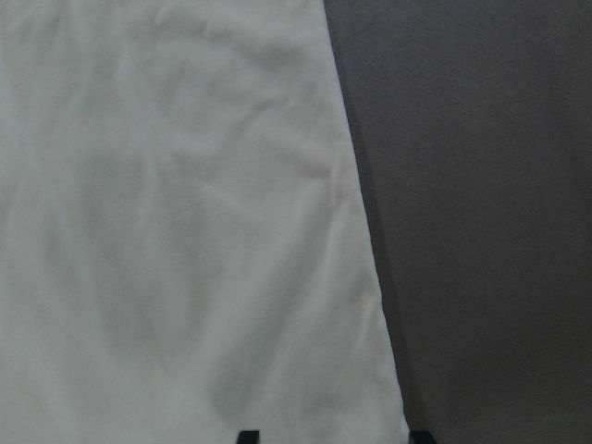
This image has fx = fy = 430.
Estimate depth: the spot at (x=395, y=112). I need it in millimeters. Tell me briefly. 166 millimeters or so.
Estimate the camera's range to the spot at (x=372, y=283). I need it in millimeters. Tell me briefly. The depth is 164 millimeters.
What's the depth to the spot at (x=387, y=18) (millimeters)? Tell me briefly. 168 millimeters, roughly.
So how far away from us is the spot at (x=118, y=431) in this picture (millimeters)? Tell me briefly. Roughly 163 millimeters.
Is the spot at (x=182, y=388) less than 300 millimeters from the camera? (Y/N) Y
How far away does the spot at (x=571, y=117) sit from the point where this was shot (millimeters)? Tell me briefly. Around 162 millimeters.
